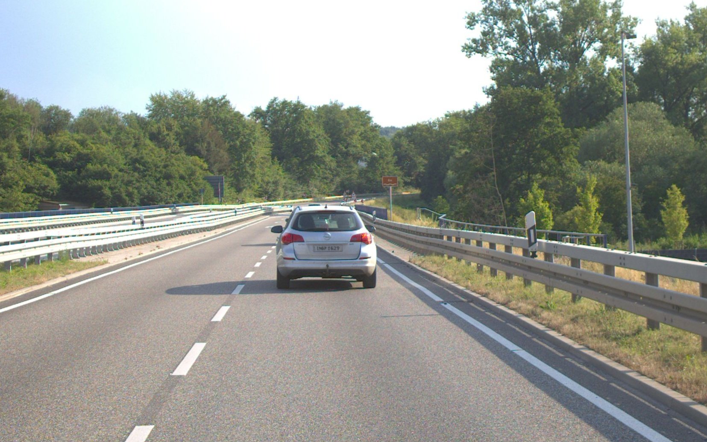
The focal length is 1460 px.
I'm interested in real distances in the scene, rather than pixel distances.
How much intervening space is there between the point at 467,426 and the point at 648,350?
4.43m

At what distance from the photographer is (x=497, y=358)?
51.4 ft

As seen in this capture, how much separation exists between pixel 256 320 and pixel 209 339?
355 cm

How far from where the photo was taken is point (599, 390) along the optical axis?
501 inches

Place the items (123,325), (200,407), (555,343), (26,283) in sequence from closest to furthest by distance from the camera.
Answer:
(200,407), (555,343), (123,325), (26,283)

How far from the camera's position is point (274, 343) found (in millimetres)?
17391

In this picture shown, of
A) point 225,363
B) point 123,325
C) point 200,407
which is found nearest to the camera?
point 200,407

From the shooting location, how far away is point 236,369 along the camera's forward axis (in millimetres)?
14421

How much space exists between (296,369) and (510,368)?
2133 mm

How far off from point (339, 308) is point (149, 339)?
6.53 m

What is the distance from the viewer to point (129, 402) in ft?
39.0

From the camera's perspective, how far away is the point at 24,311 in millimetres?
23284

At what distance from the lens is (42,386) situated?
12.8 meters

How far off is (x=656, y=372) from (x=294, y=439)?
438 centimetres

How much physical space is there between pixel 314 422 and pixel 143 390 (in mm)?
2334

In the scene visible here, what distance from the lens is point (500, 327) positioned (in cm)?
1981

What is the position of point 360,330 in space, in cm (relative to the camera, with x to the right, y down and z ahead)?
(9, 144, 1941)

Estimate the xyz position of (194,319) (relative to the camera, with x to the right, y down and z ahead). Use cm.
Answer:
(-235, 143, 2154)

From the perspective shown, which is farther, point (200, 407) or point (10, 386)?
point (10, 386)

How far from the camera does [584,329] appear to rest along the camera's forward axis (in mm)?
17301

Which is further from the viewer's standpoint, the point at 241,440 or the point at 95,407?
the point at 95,407

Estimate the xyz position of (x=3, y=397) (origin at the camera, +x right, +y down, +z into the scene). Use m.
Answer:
(-2.89, 1.44, 12.05)

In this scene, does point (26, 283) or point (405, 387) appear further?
point (26, 283)
